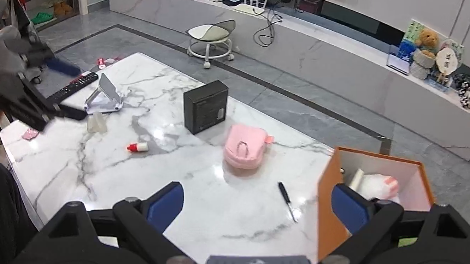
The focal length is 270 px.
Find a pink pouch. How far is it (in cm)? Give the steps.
Location: (244, 149)
Opposite edges: (225, 142), (264, 152)
Apparent size = sqrt((264 - 225)^2 + (152 - 142)^2) = 40 px
Real size ≈ 8.4 cm
Distance = focal length * real size / apparent size = 270 * 8.4 / 40 = 56.7 cm
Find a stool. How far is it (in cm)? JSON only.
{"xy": [210, 41], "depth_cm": 155.2}
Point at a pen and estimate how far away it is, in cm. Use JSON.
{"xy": [287, 200], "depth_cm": 51.2}
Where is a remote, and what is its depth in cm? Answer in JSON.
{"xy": [74, 89], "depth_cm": 66.1}
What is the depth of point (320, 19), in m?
1.75
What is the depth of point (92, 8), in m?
2.26
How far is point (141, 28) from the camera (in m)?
2.00
